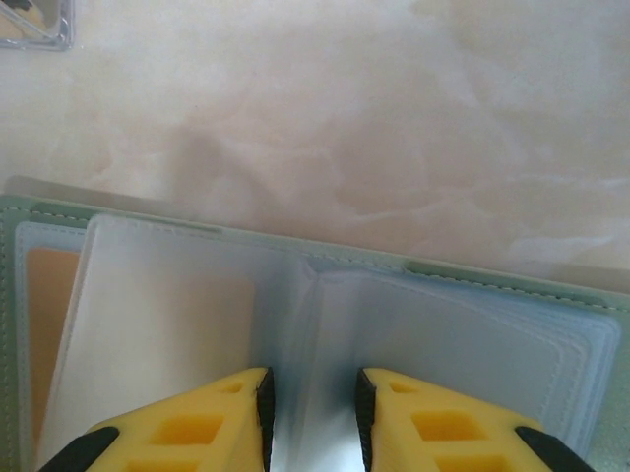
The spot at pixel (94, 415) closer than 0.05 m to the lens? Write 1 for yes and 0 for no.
0
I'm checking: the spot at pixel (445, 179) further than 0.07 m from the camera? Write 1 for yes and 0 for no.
1
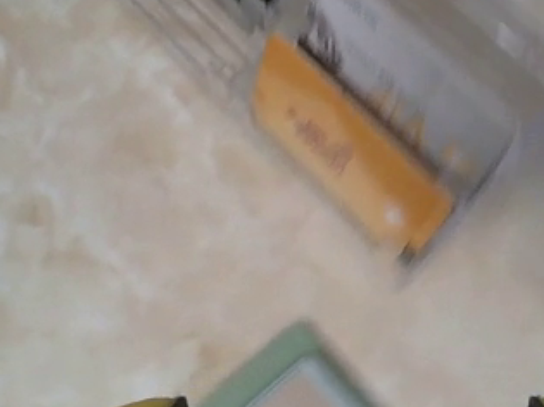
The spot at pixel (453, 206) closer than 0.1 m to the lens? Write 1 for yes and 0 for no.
0
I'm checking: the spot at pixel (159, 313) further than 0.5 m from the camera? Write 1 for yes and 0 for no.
0
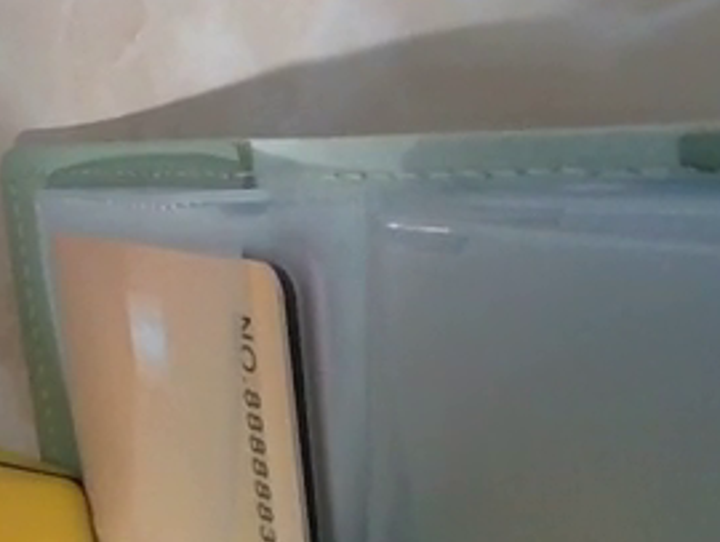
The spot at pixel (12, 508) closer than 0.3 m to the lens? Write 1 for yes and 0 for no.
1
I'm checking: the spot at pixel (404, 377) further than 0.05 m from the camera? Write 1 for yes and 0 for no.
1
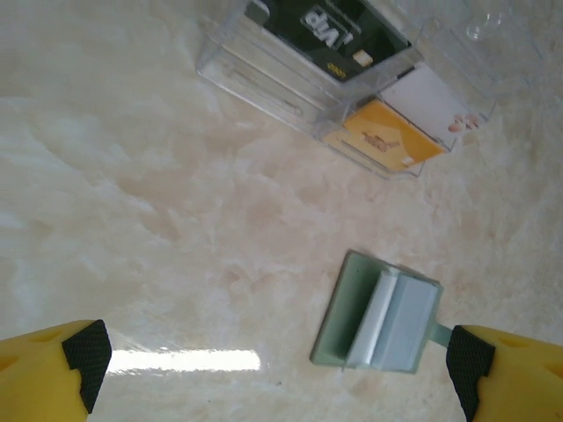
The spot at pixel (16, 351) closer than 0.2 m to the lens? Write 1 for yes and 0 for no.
1
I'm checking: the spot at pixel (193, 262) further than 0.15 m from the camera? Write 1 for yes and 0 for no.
1
